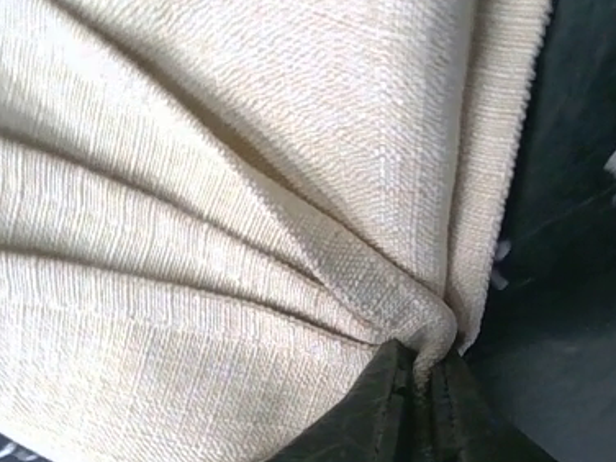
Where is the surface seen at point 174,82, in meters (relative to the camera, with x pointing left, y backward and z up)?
(0.024, -0.138, 0.027)

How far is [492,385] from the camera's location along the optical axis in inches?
5.75

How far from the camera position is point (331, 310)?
5.61 inches

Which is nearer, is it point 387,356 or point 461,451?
point 461,451

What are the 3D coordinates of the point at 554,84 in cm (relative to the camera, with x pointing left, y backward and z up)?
(-4.0, -11.0, 2.4)

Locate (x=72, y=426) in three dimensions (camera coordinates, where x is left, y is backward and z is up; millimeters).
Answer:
(59, -191, -51)

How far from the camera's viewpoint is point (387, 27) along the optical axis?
0.113 m

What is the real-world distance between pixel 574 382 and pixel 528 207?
0.132ft

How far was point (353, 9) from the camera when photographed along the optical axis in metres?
0.115

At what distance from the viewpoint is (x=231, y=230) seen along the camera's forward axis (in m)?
0.146

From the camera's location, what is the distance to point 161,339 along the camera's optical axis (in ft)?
0.547

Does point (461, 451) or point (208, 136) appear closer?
point (461, 451)

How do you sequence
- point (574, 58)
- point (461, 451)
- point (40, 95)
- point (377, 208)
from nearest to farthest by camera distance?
point (461, 451) → point (574, 58) → point (377, 208) → point (40, 95)

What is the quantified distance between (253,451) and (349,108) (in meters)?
0.089

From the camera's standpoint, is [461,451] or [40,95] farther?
[40,95]

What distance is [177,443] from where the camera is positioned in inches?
7.10

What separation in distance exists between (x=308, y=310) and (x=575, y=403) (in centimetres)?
5.9

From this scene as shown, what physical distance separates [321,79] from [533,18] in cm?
3.7

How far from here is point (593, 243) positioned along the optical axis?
120mm

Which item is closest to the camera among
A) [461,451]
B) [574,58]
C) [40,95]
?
[461,451]

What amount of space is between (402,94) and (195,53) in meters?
0.040

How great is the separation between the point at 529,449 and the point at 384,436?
0.019 metres

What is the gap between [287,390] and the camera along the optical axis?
15.8 centimetres
